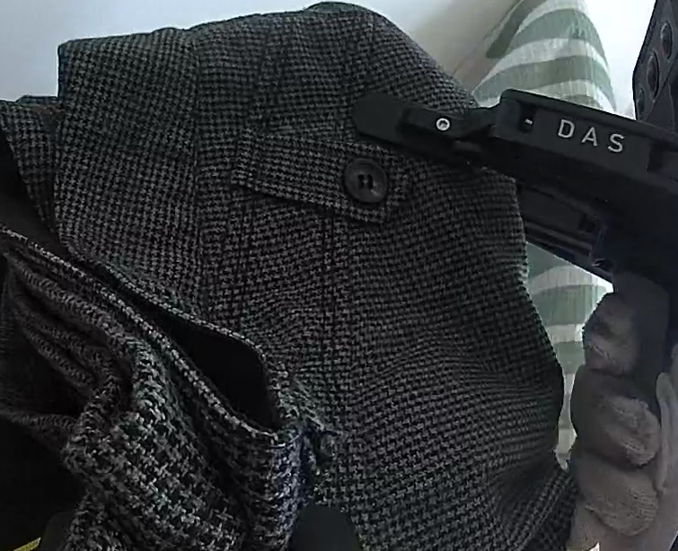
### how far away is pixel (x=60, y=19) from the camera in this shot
about 25.5 centimeters

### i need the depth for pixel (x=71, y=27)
about 26.4 centimeters

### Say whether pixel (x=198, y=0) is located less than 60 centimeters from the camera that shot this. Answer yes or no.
yes

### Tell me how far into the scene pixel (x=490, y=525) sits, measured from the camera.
about 13.1 centimeters

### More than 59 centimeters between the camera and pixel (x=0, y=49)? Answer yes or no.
no

